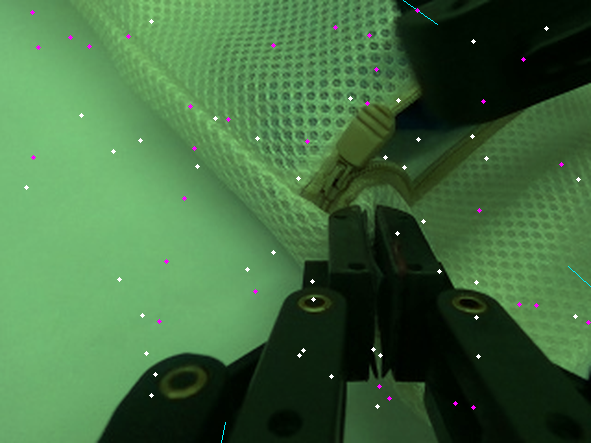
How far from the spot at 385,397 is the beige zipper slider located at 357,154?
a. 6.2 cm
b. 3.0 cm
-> a
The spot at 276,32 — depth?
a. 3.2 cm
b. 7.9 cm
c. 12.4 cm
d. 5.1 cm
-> c
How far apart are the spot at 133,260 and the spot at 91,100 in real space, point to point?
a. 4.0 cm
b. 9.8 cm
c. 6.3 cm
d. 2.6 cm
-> b
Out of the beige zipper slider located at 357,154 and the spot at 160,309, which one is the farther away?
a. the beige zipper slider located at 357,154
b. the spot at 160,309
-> b
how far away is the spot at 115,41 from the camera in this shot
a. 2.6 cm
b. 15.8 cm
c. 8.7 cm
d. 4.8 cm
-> b
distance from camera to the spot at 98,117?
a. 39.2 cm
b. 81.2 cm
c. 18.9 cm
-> c
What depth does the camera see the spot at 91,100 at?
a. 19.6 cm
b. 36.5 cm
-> a
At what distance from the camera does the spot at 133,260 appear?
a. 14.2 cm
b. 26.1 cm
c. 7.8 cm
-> a
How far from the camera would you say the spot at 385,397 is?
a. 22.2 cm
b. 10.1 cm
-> b
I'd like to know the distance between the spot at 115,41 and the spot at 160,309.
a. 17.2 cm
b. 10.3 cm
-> b
